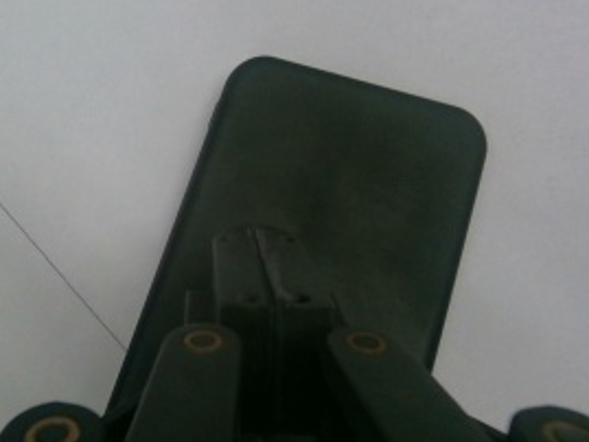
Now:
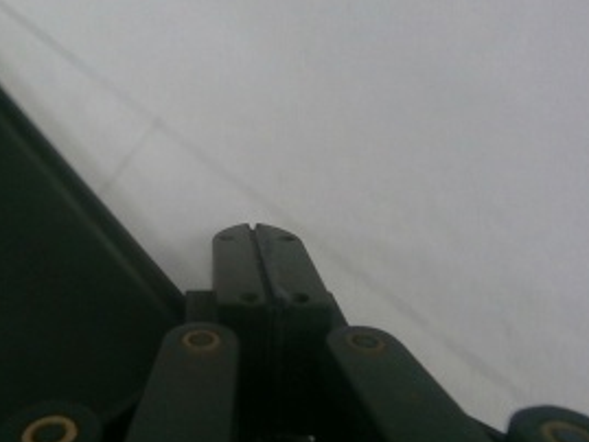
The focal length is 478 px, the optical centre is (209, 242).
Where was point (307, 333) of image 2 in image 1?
on the gripper
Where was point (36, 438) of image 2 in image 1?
on the gripper
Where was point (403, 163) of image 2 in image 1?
out of view
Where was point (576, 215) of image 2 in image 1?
out of view
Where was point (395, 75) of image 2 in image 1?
out of view
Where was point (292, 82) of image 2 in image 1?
out of view
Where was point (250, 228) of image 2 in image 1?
moved
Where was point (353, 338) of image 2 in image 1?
on the gripper
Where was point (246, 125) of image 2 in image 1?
out of view
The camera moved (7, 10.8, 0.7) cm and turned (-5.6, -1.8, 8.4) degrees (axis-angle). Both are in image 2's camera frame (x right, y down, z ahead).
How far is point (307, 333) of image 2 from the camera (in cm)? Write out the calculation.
In image 1: it moves with the camera, so can't triangulate
Estimated depth ≈ 7.5 cm
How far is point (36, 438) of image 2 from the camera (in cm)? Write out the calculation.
In image 1: it moves with the camera, so can't triangulate
Estimated depth ≈ 5.5 cm
